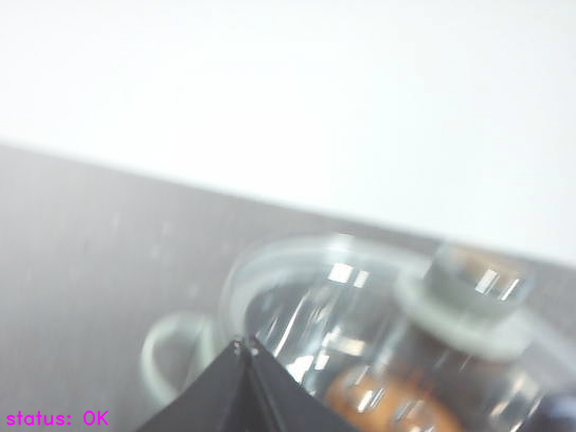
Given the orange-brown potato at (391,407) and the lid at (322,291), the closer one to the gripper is the orange-brown potato.
